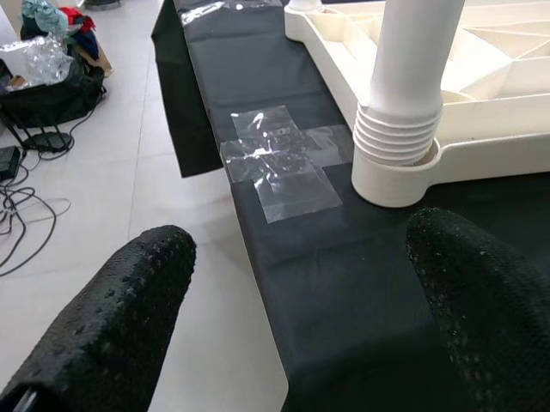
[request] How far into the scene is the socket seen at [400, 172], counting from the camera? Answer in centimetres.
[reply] 22 cm
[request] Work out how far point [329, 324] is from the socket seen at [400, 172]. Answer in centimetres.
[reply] 11 cm
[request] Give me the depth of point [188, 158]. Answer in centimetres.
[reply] 102 cm
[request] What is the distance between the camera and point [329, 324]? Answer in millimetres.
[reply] 183 mm
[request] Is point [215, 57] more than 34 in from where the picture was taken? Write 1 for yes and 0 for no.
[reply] 0
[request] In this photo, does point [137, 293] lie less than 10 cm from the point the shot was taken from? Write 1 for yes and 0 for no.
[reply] 1
